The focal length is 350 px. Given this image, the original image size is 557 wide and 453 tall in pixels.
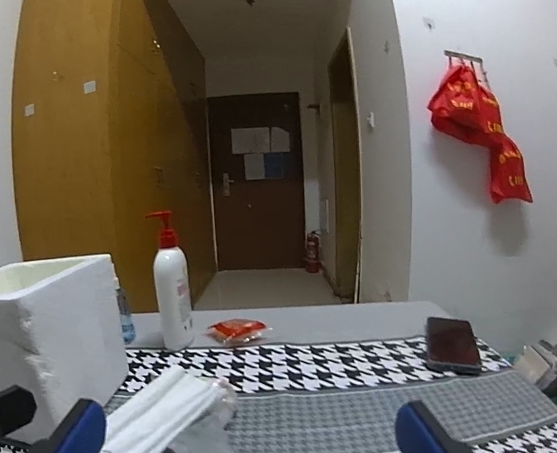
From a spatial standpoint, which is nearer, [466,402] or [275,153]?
[466,402]

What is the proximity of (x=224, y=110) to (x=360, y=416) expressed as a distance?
13.088 ft

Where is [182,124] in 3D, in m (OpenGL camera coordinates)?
(-0.774, 0.878, -2.784)

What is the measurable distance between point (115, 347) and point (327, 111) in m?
3.071

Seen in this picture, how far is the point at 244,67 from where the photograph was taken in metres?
3.865

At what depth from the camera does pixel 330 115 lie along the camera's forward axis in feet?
9.749

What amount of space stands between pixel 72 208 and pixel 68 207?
0.021m

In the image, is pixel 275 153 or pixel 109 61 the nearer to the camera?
pixel 109 61

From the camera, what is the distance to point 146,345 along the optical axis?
0.487m

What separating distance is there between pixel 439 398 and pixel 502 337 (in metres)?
1.492

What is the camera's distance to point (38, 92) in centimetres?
137.3

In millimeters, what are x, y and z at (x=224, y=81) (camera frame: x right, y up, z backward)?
(-596, 1740, -3879)

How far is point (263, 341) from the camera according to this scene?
0.497 metres

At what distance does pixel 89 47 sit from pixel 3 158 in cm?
68.7

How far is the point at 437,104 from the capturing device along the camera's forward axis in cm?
124.6

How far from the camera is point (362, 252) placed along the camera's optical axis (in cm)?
219.7

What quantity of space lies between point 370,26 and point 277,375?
1.857 metres

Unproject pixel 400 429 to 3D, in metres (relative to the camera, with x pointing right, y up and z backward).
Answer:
(0.042, -0.064, -0.095)

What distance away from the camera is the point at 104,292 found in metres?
0.360

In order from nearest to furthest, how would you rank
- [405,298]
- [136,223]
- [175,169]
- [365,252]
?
[405,298] < [136,223] < [365,252] < [175,169]

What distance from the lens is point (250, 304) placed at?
2.931m

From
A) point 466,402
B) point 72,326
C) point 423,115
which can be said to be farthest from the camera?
point 423,115

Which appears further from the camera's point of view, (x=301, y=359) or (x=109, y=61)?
(x=109, y=61)
